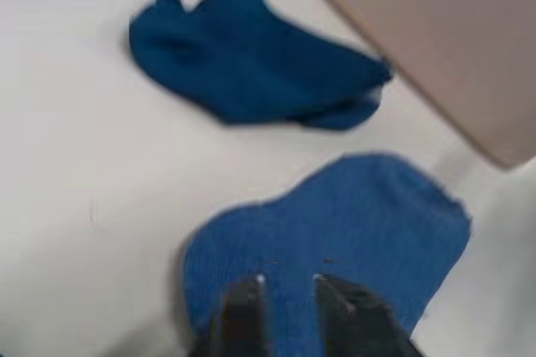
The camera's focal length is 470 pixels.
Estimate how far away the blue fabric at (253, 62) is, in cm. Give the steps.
Physical span ≈ 13.6 cm
Opposite edges: (152, 4), (358, 123)
Apparent span = √((358 − 152)² + (123 − 4)²) = 238 px
Distance from the camera = focal length × physical span / apparent span = 470 × 13.6 / 238 = 26.9 cm
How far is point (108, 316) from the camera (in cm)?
14.7
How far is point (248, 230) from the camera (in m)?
0.185
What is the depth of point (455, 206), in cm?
26.2
